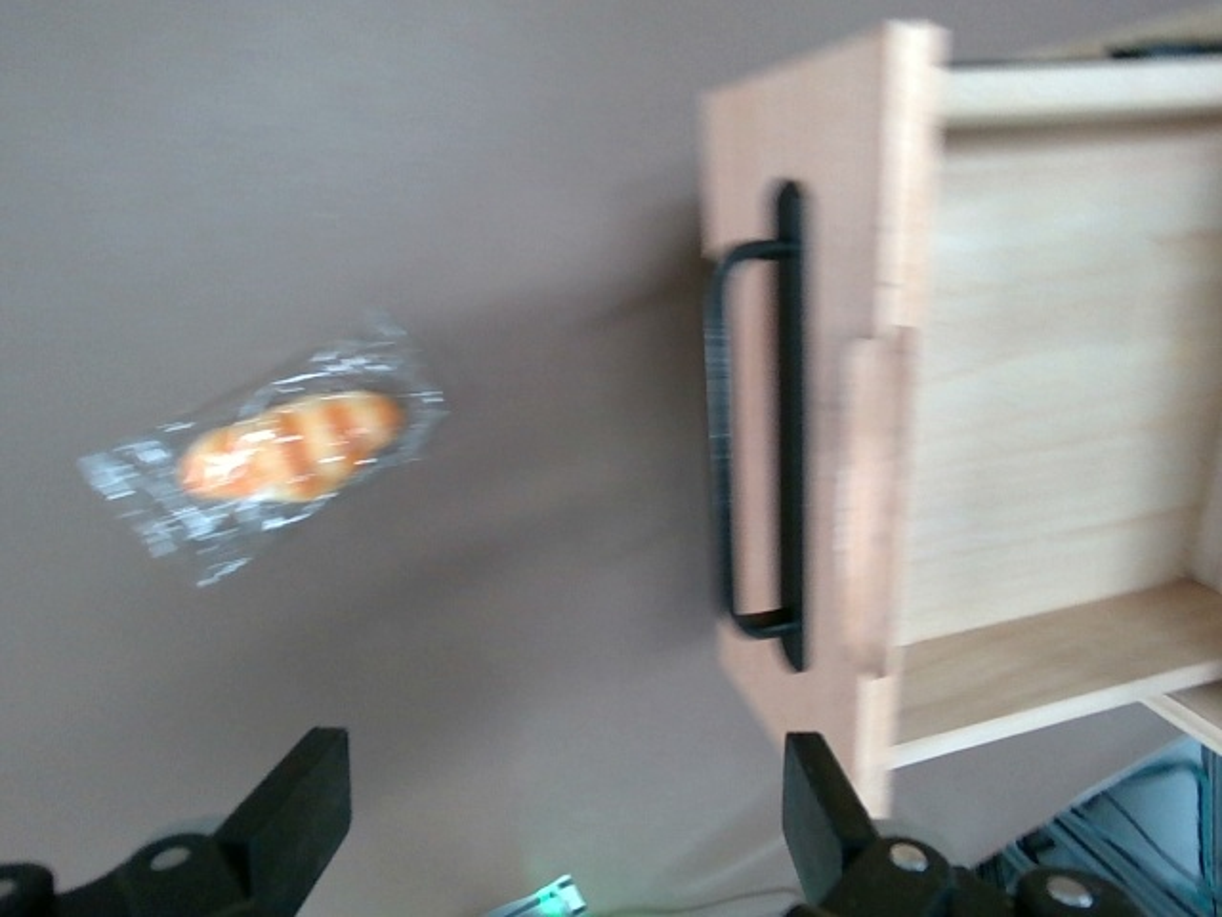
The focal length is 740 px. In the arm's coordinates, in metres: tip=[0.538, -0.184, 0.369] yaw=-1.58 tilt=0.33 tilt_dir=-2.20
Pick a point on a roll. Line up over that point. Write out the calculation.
Roll: at (279, 451)
Going straight down, the gripper lands at: (445, 362)
Offset right in the image ≈ -0.109 m
Offset up in the image ≈ -0.046 m
Image right, in the arm's axes = (cos(yaw), sin(yaw)) = (cos(-1.58), sin(-1.58)) = (-0.009, -1.000)
Image up, in the arm's axes = (-sin(yaw), cos(yaw)) = (1.000, -0.009)
Move = offset right × image right + offset up × image up = -0.109 × (-0.009, -1.000) + (-0.046) × (1.000, -0.009) = (-0.045, 0.109) m
Target = tip + move = (0.538, -0.184) + (-0.045, 0.109) = (0.493, -0.075) m
Distance to move = √((-0.045)² + 0.109²) = 0.118 m
Lined up to begin with (within 0.02 m)? 0.118 ≥ 0.02, so no
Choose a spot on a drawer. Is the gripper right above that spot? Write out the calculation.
Drawer: at (1039, 402)
Going straight down, the gripper lands at: (445, 362)
Offset right in the image ≈ 0.306 m
Offset up in the image ≈ -0.003 m
Image right, in the arm's axes = (cos(yaw), sin(yaw)) = (cos(-1.58), sin(-1.58)) = (-0.009, -1.000)
Image up, in the arm's axes = (-sin(yaw), cos(yaw)) = (1.000, -0.009)
Move = offset right × image right + offset up × image up = 0.306 × (-0.009, -1.000) + (-0.003) × (1.000, -0.009) = (-0.006, -0.306) m
Target = tip + move = (0.538, -0.184) + (-0.006, -0.306) = (0.532, -0.490) m
Distance to move = √((-0.006)² + (-0.306)²) = 0.306 m
Lined up (within 0.02 m)? 0.306 ≥ 0.02, so no
